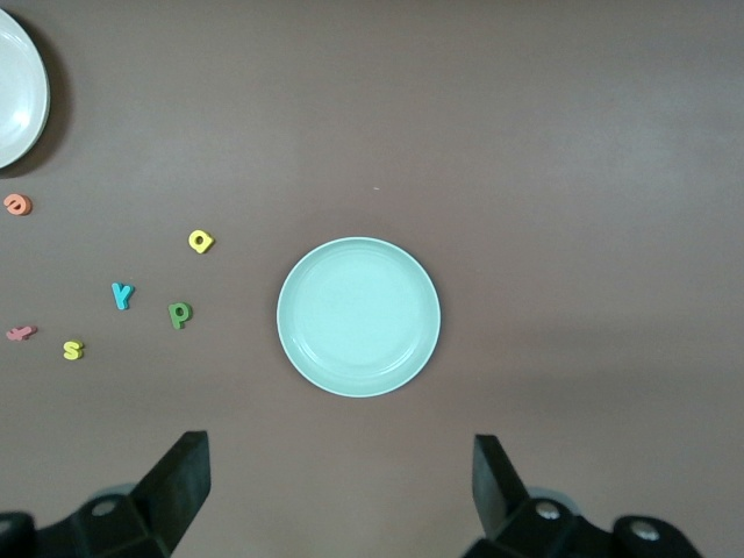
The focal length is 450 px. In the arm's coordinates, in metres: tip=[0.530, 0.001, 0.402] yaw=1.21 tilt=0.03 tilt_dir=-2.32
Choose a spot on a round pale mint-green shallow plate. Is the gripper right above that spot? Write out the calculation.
Round pale mint-green shallow plate: at (357, 310)
Going straight down, the gripper lands at: (372, 295)
Gap right in the image ≈ -0.020 m
Gap up in the image ≈ -0.019 m
Image right, in the arm's axes = (cos(yaw), sin(yaw)) = (cos(1.21), sin(1.21)) = (0.353, 0.936)
Image up, in the arm's axes = (-sin(yaw), cos(yaw)) = (-0.936, 0.353)
Move = gap right × image right + gap up × image up = -0.020 × (0.353, 0.936) + (-0.019) × (-0.936, 0.353) = (0.011, -0.025) m
New position = tip + move = (0.530, 0.001) + (0.011, -0.025) = (0.541, -0.024) m
Distance to move = √(0.011² + (-0.025)²) = 0.027 m
Lined up (within 0.02 m)? 0.027 ≥ 0.02, so no
